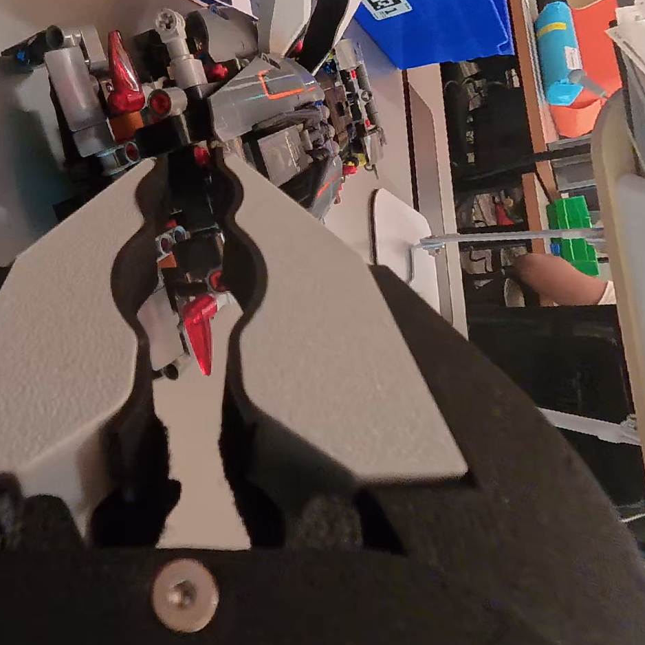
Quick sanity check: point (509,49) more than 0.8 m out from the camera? nope
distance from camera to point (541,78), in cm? 203 cm
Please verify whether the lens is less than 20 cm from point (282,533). nope
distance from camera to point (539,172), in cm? 181 cm
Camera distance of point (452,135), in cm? 202 cm
